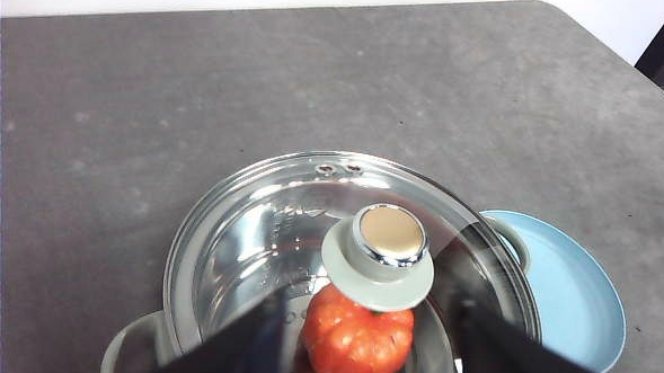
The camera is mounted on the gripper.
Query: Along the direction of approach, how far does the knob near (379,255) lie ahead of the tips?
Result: Around 0.139 m to go.
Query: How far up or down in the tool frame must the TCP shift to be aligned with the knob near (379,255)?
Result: Go 0.055 m down.
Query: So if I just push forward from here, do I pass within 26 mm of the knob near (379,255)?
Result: No
